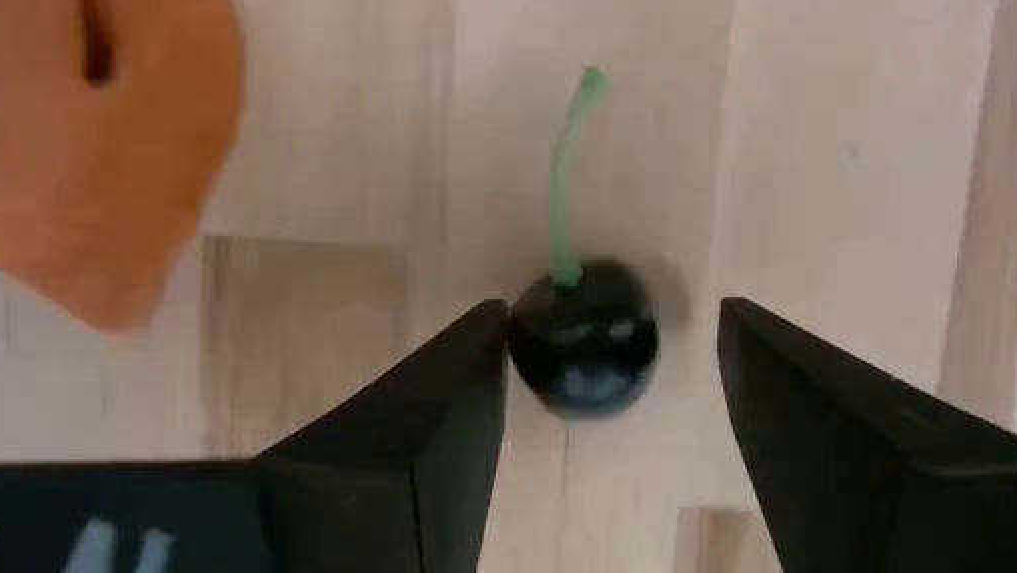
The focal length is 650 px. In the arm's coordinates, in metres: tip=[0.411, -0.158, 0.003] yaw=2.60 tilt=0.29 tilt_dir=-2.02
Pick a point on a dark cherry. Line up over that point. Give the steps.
Dark cherry: pixel (587, 343)
Going straight down, the gripper lands at: (623, 322)
Gap right in the picture ~ -0.007 m
Gap up in the picture ~ -0.001 m
Picture right, in the arm's axes = (cos(yaw), sin(yaw)) = (cos(2.60), sin(2.60)) = (-0.857, 0.516)
Picture up, in the arm's axes = (-sin(yaw), cos(yaw)) = (-0.516, -0.857)
Move = gap right * picture right + gap up * picture up = -0.007 * (-0.857, 0.516) + (-0.001) * (-0.516, -0.857) = (0.007, -0.003) m
Target = tip + move = (0.411, -0.158) + (0.007, -0.003) = (0.418, -0.161) m
Length of the move = sqrt(0.007**2 + (-0.003)**2) = 0.008 m
Lined up to begin with (within 0.02 m)? 0.008 < 0.02, so yes
